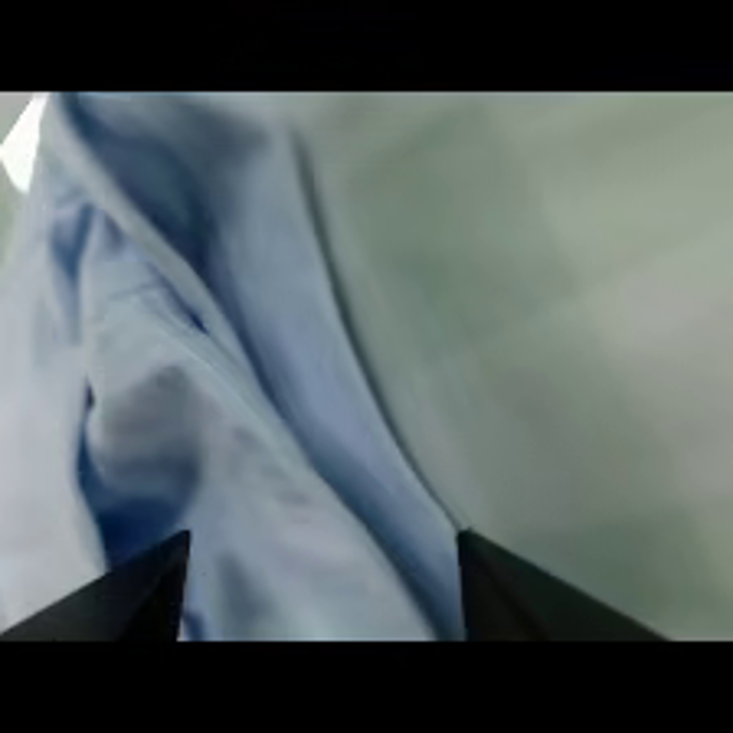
Input: Estimate how far from the lens the spot at pixel (479, 479) is.
(1) 0.159 meters
(2) 0.088 meters
Output: 1
Input: Relative to the camera, is the spot at pixel (319, 132) nearer than the spot at pixel (724, 440)?
(1) Yes
(2) No
Output: 2
Input: What is the depth value of the spot at pixel (456, 528)?
(1) 0.085 meters
(2) 0.042 meters
(3) 0.021 meters
(4) 0.171 meters
Output: 4
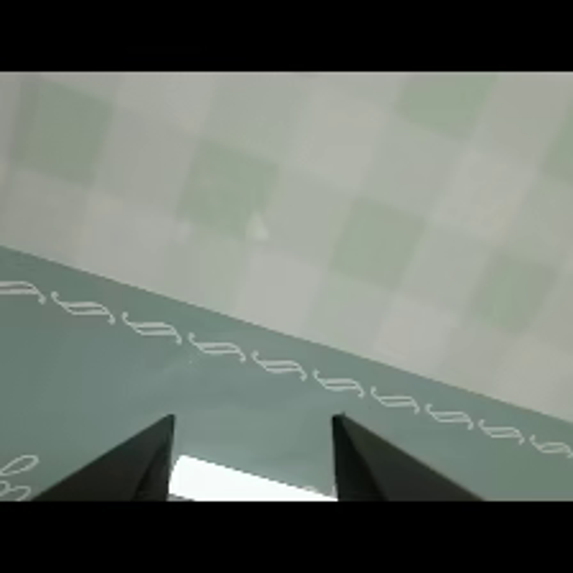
Input: Estimate how far from the lens the spot at pixel (60, 208) is.
(1) 0.410 meters
(2) 0.280 meters
Output: 2
Input: What is the depth value of the spot at pixel (349, 305)?
(1) 0.310 meters
(2) 0.446 meters
Output: 1
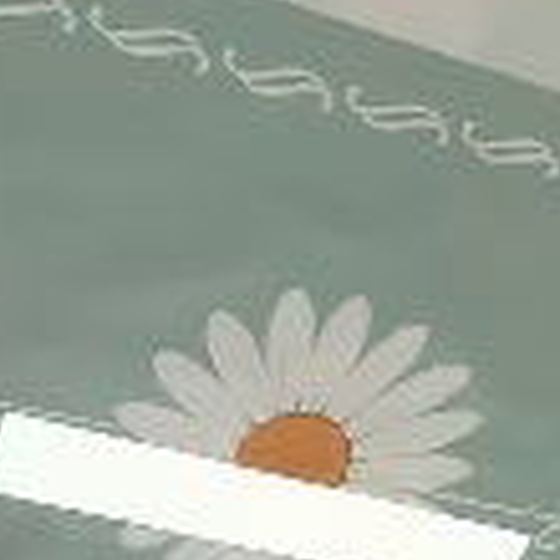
Input: Estimate how far from the lens the spot at pixel (491, 160) is.
(1) 0.170 meters
(2) 0.341 meters
Output: 2
Input: What is the depth value of the spot at pixel (236, 68)?
(1) 1.270 meters
(2) 0.313 meters
(3) 0.630 meters
(4) 2.559 meters
Output: 2
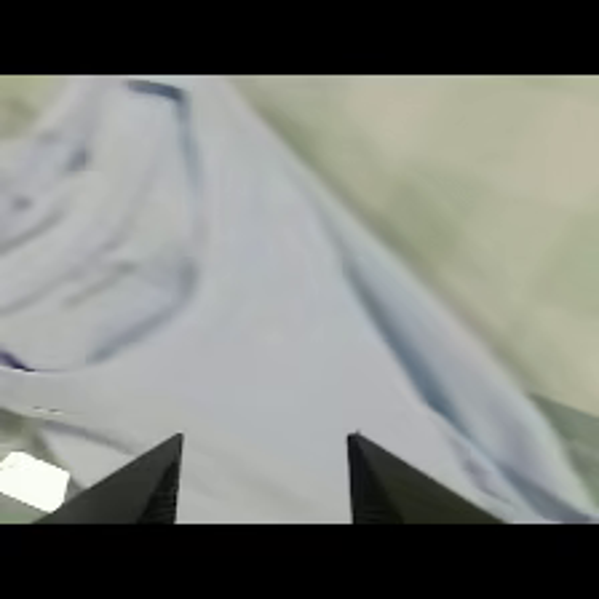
Input: Estimate how far from the lens the spot at pixel (327, 506) is.
(1) 0.307 meters
(2) 0.674 meters
(3) 0.140 meters
(4) 1.480 meters
Output: 1
Input: What is the depth value of the spot at pixel (557, 346)?
(1) 0.122 meters
(2) 0.565 meters
(3) 0.263 meters
Output: 3
